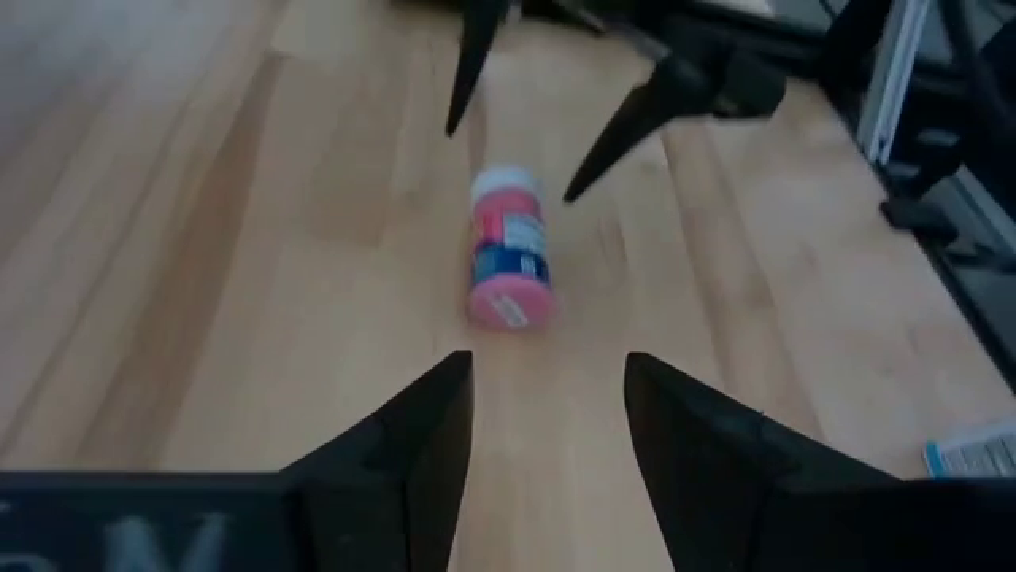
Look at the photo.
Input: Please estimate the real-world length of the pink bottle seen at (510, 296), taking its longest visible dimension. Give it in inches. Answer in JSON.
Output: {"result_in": 3.3}
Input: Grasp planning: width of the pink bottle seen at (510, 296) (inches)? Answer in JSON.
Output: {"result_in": 1.3}
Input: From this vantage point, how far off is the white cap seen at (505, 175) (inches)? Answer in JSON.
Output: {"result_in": 10.5}
